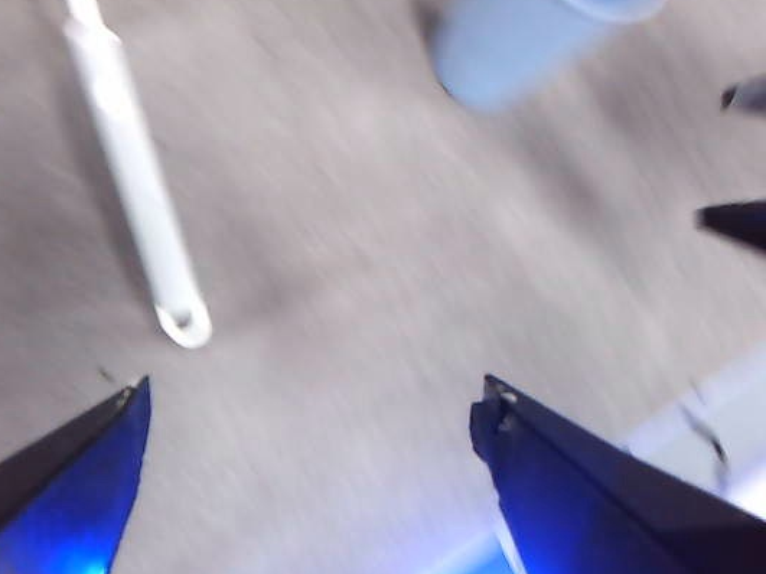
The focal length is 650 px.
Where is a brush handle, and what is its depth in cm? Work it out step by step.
Pixel: (97, 51)
Opposite edges: (88, 23), (194, 346)
Size in pixels = √((194 - 88)² + (346 - 23)²) = 340 px
Actual size ≈ 16.6 cm
Depth = focal length × actual size / size in pixels = 650 × 16.6 / 340 = 31.7 cm
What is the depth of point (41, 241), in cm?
30.3
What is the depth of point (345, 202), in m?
0.35
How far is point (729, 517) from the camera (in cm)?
6.7
